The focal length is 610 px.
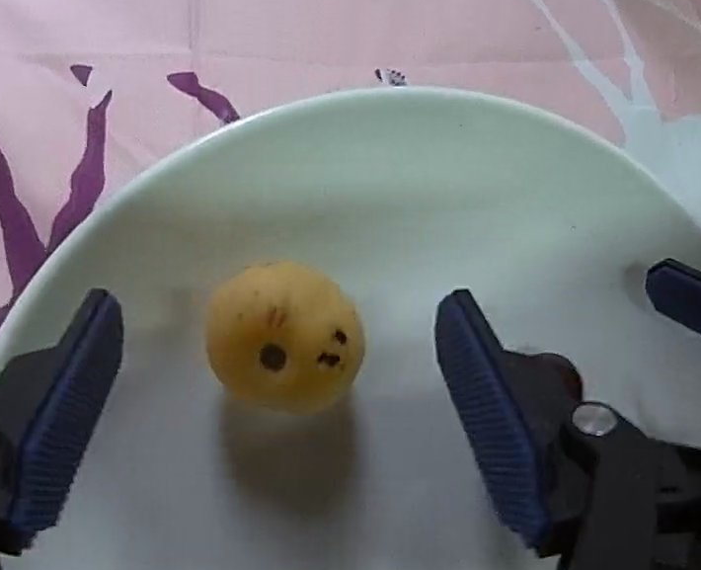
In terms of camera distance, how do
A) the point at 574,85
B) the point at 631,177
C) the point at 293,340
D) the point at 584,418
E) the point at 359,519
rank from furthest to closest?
the point at 574,85 > the point at 631,177 > the point at 359,519 > the point at 293,340 > the point at 584,418

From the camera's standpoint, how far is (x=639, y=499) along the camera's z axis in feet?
0.227

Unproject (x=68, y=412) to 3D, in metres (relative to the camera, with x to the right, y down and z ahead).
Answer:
(-0.043, 0.022, 0.088)

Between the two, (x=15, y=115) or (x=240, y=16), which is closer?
(x=15, y=115)

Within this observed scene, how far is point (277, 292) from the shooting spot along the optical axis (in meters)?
0.139

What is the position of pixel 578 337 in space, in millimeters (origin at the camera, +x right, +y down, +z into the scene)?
(76, 20, 194)

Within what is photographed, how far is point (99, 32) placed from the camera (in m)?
0.188

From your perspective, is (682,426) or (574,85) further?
(574,85)

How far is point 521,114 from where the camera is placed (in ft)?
0.591

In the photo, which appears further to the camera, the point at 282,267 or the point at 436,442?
the point at 436,442

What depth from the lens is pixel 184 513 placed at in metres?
0.153

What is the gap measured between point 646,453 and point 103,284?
122 millimetres

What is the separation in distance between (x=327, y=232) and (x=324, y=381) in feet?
0.160

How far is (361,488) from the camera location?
16.8 cm

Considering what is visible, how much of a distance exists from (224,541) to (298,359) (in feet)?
0.199

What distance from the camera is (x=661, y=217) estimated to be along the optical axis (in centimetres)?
18.9

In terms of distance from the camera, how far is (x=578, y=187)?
0.620 ft

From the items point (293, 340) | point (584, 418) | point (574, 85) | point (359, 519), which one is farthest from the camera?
point (574, 85)

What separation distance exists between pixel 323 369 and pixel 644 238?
0.122 meters

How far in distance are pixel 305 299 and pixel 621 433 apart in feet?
0.261

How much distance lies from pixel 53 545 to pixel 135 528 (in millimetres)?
23

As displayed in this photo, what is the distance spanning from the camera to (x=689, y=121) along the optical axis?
0.788 ft

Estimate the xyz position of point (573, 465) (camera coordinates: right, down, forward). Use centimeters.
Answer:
(3.2, 2.7, 8.1)
